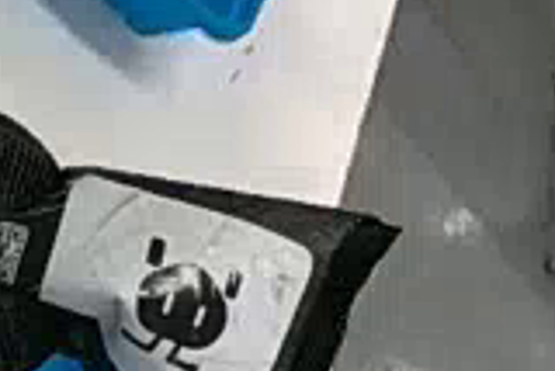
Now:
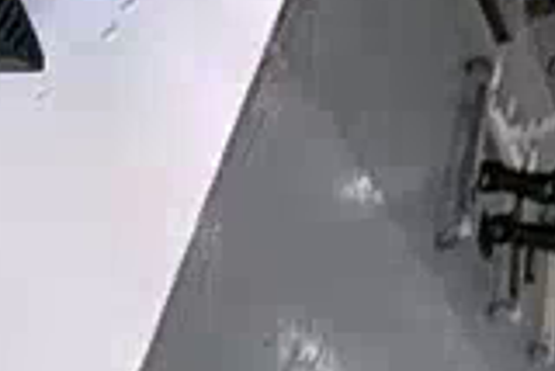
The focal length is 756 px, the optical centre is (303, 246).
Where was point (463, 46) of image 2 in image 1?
[554, 68]
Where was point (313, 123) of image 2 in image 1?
[409, 158]
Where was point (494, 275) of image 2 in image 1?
out of view
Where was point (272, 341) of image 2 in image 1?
out of view
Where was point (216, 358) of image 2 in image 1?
out of view
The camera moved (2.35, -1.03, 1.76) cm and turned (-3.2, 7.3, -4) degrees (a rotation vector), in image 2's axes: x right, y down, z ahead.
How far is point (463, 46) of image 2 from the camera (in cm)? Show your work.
Same point in image 1: (554, 68)
Lens distortion: small
Without the rotation = (554, 68) rotated by (3.2, -7.3, 4) degrees = (466, 44)
Shift in x = 466 - 463 = 3 px, too small to triangulate
Depth ~ 353.3 cm
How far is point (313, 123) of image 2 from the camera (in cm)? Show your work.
Same point in image 1: (409, 158)
Lens distortion: small
Without the rotation = (409, 158) rotated by (3.2, -7.3, 4) degrees = (320, 120)
Shift in x = 320 - 313 = 7 px, too small to triangulate
Depth ~ 231.9 cm
